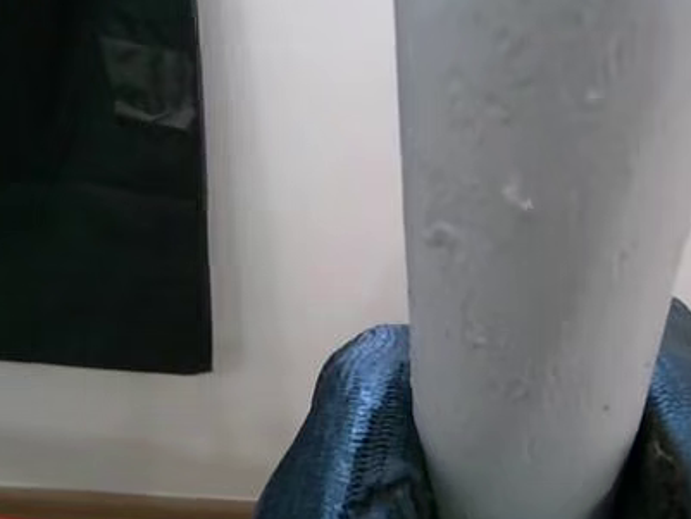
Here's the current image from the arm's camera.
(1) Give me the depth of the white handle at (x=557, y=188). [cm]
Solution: 6 centimetres
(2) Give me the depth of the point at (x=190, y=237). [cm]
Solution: 58 centimetres
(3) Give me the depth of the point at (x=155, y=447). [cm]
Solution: 83 centimetres
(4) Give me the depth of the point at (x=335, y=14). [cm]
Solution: 51 centimetres
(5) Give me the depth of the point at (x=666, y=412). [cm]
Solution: 6 centimetres
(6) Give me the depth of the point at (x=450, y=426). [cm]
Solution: 6 centimetres
